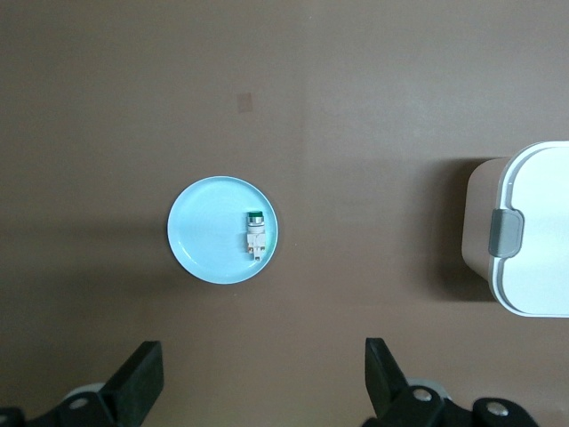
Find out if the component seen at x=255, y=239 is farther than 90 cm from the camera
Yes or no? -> No.
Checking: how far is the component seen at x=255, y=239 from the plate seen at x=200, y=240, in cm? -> About 10.2 cm.
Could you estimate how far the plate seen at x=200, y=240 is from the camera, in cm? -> About 59.3 cm.
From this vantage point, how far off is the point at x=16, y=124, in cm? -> About 56.1 cm.
